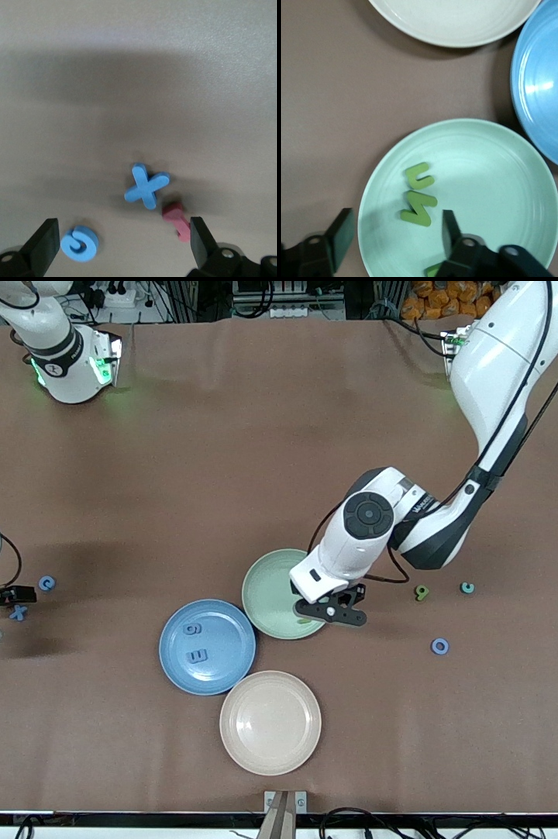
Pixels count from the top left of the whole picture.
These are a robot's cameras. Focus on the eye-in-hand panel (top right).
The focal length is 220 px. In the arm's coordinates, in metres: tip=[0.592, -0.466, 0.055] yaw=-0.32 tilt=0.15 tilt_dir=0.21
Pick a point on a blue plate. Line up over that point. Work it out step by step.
Blue plate: pixel (554, 115)
Going straight down, the gripper lands at: (394, 204)
Error right in the image ≈ 0.168 m
Error up in the image ≈ 0.083 m
Image right, in the arm's axes = (cos(yaw), sin(yaw)) = (cos(-0.32), sin(-0.32)) = (0.949, -0.315)
Image up, in the arm's axes = (-sin(yaw), cos(yaw)) = (0.315, 0.949)
Move = error right × image right + error up × image up = 0.168 × (0.949, -0.315) + 0.083 × (0.315, 0.949) = (0.186, 0.026) m
Goal = tip + move = (0.592, -0.466) + (0.186, 0.026) = (0.778, -0.440) m
Distance to move = √(0.186² + 0.026²) = 0.188 m
Lined up before moving (within 0.02 m)? 0.188 ≥ 0.02, so no
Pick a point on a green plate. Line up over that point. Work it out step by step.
Green plate: pixel (496, 191)
Going straight down, the gripper lands at: (394, 204)
Error right in the image ≈ 0.104 m
Error up in the image ≈ 0.007 m
Image right, in the arm's axes = (cos(yaw), sin(yaw)) = (cos(-0.32), sin(-0.32)) = (0.949, -0.315)
Image up, in the arm's axes = (-sin(yaw), cos(yaw)) = (0.315, 0.949)
Move = error right × image right + error up × image up = 0.104 × (0.949, -0.315) + 0.007 × (0.315, 0.949) = (0.101, -0.026) m
Goal = tip + move = (0.592, -0.466) + (0.101, -0.026) = (0.693, -0.492) m
Distance to move = √(0.101² + (-0.026)²) = 0.104 m
Lined up before moving (within 0.02 m)? 0.104 ≥ 0.02, so no
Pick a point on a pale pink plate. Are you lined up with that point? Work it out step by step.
Pale pink plate: pixel (456, 23)
Going straight down, the gripper lands at: (394, 204)
Error right in the image ≈ 0.064 m
Error up in the image ≈ 0.174 m
Image right, in the arm's axes = (cos(yaw), sin(yaw)) = (cos(-0.32), sin(-0.32)) = (0.949, -0.315)
Image up, in the arm's axes = (-sin(yaw), cos(yaw)) = (0.315, 0.949)
Move = error right × image right + error up × image up = 0.064 × (0.949, -0.315) + 0.174 × (0.315, 0.949) = (0.116, 0.145) m
Goal = tip + move = (0.592, -0.466) + (0.116, 0.145) = (0.708, -0.321) m
Distance to move = √(0.116² + 0.145²) = 0.186 m
Lined up (within 0.02 m)? 0.186 ≥ 0.02, so no
